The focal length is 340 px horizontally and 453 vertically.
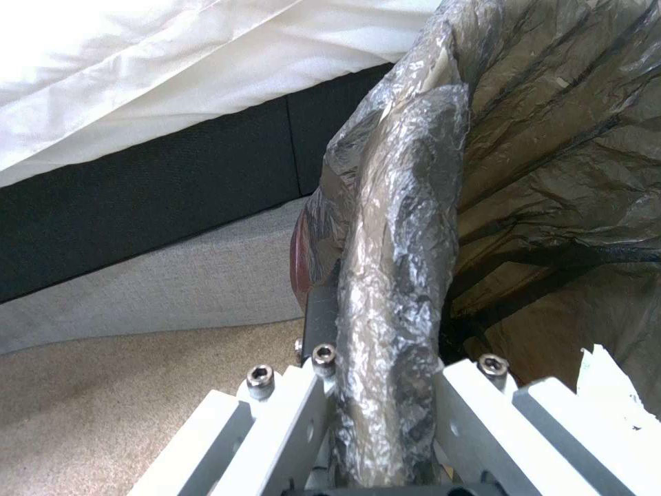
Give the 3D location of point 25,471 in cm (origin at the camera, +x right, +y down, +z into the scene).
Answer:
(-43.1, 23.2, 46.9)

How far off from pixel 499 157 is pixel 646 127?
0.076m

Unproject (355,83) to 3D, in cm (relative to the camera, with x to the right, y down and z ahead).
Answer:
(3.4, -15.8, 41.3)

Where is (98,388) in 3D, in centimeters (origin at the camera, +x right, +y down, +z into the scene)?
(-37.0, 16.2, 53.0)

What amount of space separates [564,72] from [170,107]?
33.6 centimetres

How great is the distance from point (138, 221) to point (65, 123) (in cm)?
14.8

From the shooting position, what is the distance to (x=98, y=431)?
495 mm

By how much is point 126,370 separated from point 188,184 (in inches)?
11.20

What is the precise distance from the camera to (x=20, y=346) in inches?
22.04

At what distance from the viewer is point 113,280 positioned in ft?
1.618

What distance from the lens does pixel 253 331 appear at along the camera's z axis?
0.585m

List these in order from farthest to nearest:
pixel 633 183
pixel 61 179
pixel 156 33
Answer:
pixel 61 179 → pixel 156 33 → pixel 633 183

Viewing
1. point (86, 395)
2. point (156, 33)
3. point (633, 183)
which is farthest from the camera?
point (86, 395)

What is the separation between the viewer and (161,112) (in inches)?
13.52

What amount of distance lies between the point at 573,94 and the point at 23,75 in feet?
1.310

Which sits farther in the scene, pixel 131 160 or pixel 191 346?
pixel 191 346

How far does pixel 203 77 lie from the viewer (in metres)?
0.330

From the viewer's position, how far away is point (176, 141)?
39.3 centimetres

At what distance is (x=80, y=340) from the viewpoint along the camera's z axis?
1.880 ft

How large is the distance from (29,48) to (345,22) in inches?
10.78

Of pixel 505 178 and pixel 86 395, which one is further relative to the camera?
pixel 86 395

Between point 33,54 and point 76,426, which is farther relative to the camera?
point 76,426

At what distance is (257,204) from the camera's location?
18.72 inches
